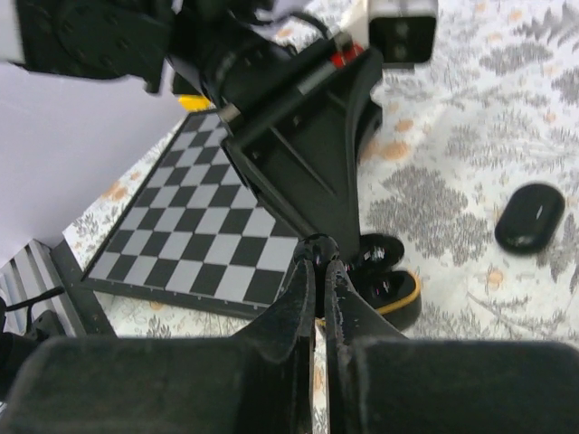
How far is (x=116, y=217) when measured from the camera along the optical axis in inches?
23.79

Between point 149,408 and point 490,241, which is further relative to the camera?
point 490,241

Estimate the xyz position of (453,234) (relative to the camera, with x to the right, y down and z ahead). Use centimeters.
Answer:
(14.2, 1.5, 32.8)

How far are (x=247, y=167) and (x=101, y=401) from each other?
0.17 meters

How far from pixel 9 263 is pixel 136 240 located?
12.51 inches

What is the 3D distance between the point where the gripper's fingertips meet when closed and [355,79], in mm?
120

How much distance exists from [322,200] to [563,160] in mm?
255

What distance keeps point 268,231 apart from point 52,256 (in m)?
0.44

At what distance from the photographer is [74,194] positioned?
69.4cm

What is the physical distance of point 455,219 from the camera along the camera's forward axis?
1.101 ft

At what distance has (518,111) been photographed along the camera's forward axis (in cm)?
37.2

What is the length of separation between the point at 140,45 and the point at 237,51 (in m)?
0.05

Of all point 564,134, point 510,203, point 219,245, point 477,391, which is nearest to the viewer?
point 477,391

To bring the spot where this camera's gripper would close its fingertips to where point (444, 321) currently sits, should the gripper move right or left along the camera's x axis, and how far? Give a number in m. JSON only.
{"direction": "right", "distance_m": 0.107}

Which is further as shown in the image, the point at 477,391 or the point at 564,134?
the point at 564,134

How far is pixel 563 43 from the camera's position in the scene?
39.7cm

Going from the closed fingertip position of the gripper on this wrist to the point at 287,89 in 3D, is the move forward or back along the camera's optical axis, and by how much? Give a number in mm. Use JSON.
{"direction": "forward", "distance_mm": 66}

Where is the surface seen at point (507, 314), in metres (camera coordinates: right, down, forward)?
(0.159, 0.071, 0.270)

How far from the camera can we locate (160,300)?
16.55 inches

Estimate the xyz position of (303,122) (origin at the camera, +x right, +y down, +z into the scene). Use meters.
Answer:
(0.008, -0.051, 0.213)

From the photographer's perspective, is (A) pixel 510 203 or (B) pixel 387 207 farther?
(B) pixel 387 207

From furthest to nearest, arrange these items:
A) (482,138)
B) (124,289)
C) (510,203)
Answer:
(124,289) > (482,138) > (510,203)

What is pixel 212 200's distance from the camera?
0.48 m

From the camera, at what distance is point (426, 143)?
1.327 ft

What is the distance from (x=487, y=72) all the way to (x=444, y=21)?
144 mm

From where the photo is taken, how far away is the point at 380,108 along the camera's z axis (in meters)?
0.26

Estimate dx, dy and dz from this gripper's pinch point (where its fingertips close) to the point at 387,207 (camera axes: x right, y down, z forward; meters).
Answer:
(0.085, -0.029, 0.230)
